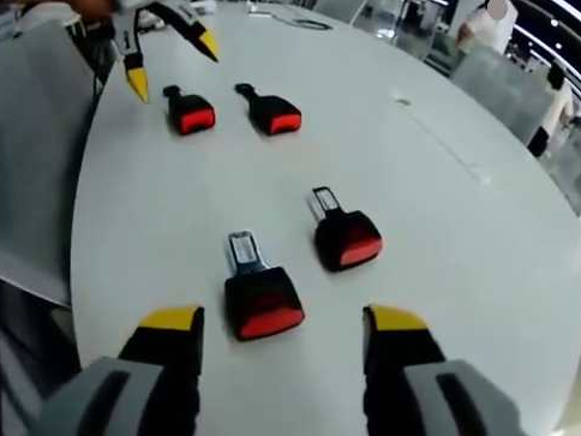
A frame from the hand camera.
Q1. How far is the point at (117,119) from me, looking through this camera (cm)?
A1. about 29.5 cm

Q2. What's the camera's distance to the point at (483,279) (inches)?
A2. about 9.6 in

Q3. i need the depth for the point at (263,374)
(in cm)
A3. about 16.0 cm

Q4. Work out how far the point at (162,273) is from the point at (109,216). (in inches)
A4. about 3.4 in

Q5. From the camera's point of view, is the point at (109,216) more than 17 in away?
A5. nope

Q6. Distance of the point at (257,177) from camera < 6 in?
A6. nope

